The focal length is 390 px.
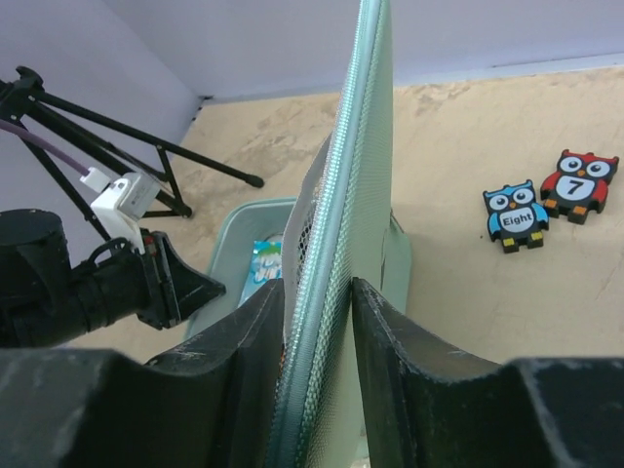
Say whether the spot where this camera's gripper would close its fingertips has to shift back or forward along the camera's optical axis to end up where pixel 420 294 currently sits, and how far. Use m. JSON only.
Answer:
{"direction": "forward", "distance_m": 0.257}

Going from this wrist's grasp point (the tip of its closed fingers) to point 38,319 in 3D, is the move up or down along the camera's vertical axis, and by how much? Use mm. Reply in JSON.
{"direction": "down", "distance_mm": 46}

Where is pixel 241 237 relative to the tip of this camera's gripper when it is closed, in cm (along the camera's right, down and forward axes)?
(-9.8, -2.1, 33.6)

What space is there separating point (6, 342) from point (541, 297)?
453 mm

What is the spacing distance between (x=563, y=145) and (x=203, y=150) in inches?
23.65

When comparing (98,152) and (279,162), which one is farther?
(279,162)

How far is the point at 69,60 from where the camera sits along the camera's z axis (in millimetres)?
673

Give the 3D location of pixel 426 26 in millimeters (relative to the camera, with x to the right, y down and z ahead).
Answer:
(140, -279, 497)

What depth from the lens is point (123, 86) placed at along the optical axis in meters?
0.753

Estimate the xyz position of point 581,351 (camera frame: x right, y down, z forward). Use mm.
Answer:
(219, 93, 317)

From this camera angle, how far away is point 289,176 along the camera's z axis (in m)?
0.590

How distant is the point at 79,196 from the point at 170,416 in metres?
0.558

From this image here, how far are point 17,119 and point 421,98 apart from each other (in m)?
0.509

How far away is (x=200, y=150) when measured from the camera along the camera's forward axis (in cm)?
75.2

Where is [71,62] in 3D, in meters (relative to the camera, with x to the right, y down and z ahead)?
(-0.443, -0.316, 0.676)

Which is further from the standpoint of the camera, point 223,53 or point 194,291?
point 223,53

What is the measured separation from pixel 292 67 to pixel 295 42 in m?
0.061

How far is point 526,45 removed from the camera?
1.538 ft

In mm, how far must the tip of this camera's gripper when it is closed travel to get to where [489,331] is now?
271

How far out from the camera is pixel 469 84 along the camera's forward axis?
500 millimetres

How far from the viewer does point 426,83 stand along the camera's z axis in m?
0.539

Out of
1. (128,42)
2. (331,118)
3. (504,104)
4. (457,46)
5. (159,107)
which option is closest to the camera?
(504,104)

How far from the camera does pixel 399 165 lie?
1.630 feet

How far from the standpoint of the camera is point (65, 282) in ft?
1.036

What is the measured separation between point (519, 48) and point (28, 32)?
2.459 feet

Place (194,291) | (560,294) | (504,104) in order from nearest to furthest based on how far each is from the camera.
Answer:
(560,294), (194,291), (504,104)

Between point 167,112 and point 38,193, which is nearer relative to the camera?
point 38,193
